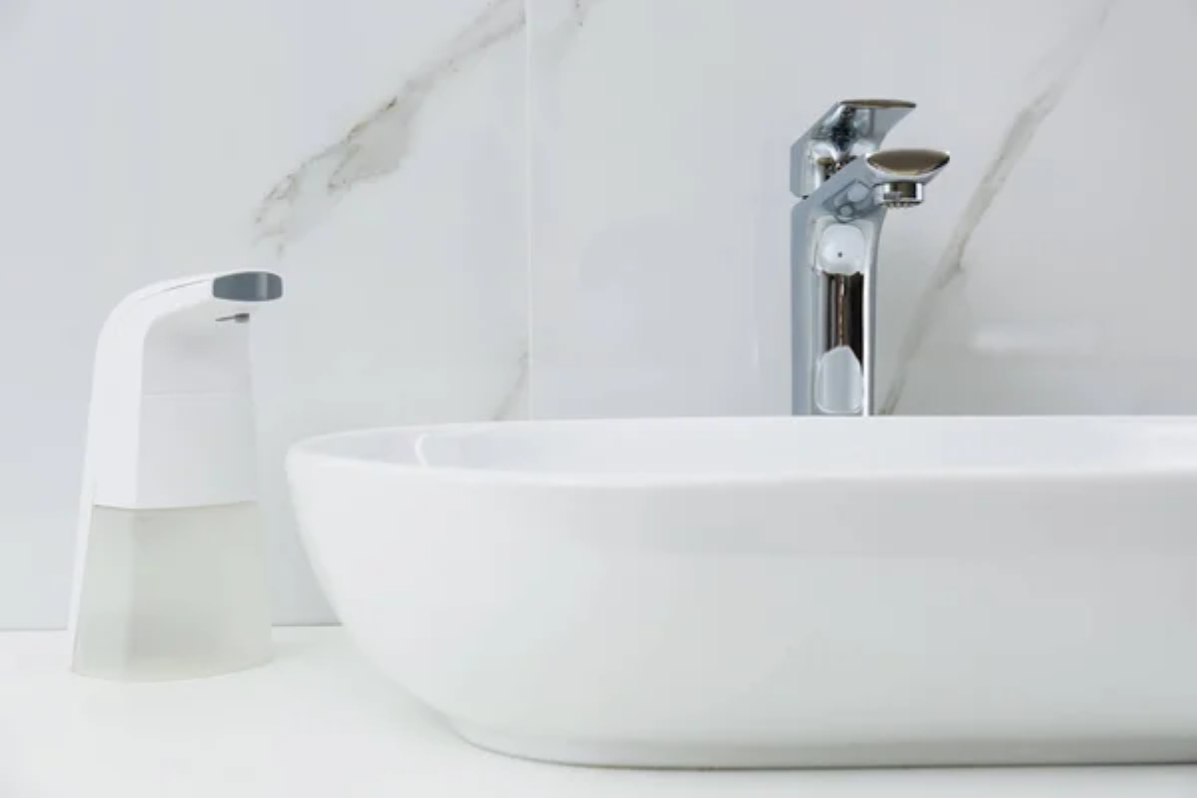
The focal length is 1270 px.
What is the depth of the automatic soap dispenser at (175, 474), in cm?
60.3
